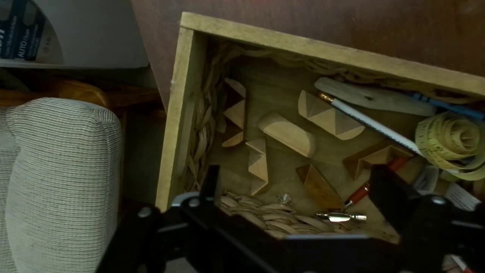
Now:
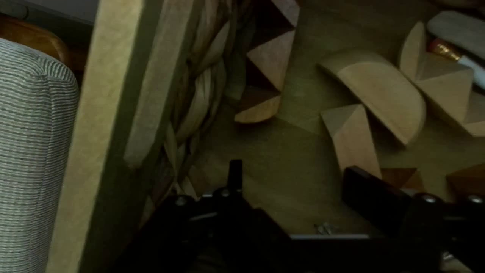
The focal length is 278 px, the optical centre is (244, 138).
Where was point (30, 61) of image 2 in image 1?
[90, 113]
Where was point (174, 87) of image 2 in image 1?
[190, 141]
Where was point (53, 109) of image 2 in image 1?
[108, 143]
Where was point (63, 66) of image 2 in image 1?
[109, 111]
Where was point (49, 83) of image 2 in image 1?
[104, 126]
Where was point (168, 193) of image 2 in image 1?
[193, 187]
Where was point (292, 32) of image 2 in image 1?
[244, 100]
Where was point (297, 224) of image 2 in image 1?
[268, 197]
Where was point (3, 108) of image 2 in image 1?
[78, 147]
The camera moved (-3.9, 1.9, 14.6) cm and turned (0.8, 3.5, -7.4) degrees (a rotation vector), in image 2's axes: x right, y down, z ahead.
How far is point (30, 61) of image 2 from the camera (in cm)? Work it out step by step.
Match in image 1: (90, 113)
Lens distortion: small
Without the rotation = (90, 113) rotated by (-0.8, -3.5, 7.4) degrees = (72, 95)
Disparity in x = 72 - 30 = 42 px
Pixels from centre = 72 - 244 = -172 px
Depth = (focal length * move right - pixels from centre * move ahead) / disparity = (278 * (-3.9) - (-172) * 14.6) / 42 = (-1084.2 - (-2511.2)) / 42 = 1427 / 42 = 34.0 cm
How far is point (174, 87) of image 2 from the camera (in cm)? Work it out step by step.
Match in image 1: (190, 141)
Lens distortion: small
Without the rotation = (190, 141) rotated by (-0.8, -3.5, 7.4) degrees = (172, 137)
Disparity in y = 137 - 87 = 50 px
Pixels from centre = 137 - 138 = -1 px
Depth = (focal length * move down - pixels from centre * move ahead) / disparity = (278 * 1.9 - (-1) * 14.6) / 50 = (528.2 - (-14.6)) / 50 = 542.8 / 50 = 10.9 cm
